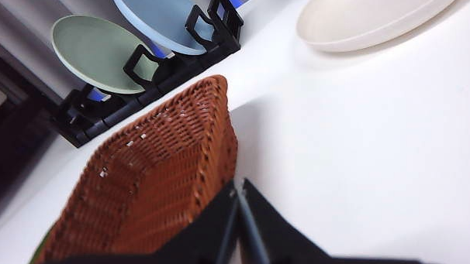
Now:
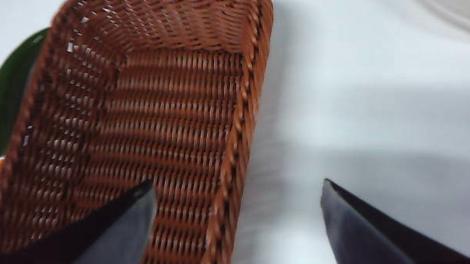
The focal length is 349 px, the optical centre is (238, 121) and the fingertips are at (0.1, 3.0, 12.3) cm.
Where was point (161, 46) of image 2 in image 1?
[168, 157]
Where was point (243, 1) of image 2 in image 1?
[209, 88]
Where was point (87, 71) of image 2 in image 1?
[114, 188]
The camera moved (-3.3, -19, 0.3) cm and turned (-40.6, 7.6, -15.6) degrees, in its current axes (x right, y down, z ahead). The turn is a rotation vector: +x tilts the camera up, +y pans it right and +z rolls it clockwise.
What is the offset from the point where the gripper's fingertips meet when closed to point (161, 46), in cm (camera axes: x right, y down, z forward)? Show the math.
Same point in image 1: (168, 157)
Lens distortion: small
Without the rotation = (168, 157) rotated by (40.6, -7.6, 15.6) degrees = (125, -160)
Shift in y = -160 - 46 = -206 px
Pixels from centre = -160 - 121 = -281 px
Depth = (focal length * move down - pixels from centre * move ahead) / shift = (349 * (-19) - (-281) * 0.3) / (-206) = (-6631 - (-84.3)) / (-206) = -6546.7 / (-206) = 31.8 cm
Right of the camera = (x - centre x) * depth / focal length = (161 - 238) * 31.8 / 349 = -7.0 cm
Down from the camera = (y - centre y) * depth / focal length = (46 - 121) * 31.8 / 349 = -6.8 cm
Offset = (right, down, depth) - fingertips = (-7.0, -6.8, 31.8) - (0.1, 3.0, 12.3) = (-7.1, -9.8, 19.5) cm
Would the fingertips close on that exact spot? no
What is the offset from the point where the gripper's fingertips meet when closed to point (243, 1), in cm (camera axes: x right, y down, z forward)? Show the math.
Same point in image 1: (209, 88)
Lens distortion: small
Without the rotation = (209, 88) rotated by (40.6, -7.6, 15.6) degrees = (197, -263)
Shift in y = -263 - 1 = -264 px
Pixels from centre = -263 - 121 = -384 px
Depth = (focal length * move down - pixels from centre * move ahead) / shift = (349 * (-19) - (-384) * 0.3) / (-264) = (-6631 - (-115.2)) / (-264) = -6515.8 / (-264) = 24.7 cm
Right of the camera = (x - centre x) * depth / focal length = (243 - 238) * 24.7 / 349 = 0.4 cm
Down from the camera = (y - centre y) * depth / focal length = (1 - 121) * 24.7 / 349 = -8.5 cm
Offset = (right, down, depth) - fingertips = (0.4, -8.5, 24.7) - (0.1, 3.0, 12.3) = (0.3, -11.5, 12.4) cm
Would the fingertips close on that exact spot? no
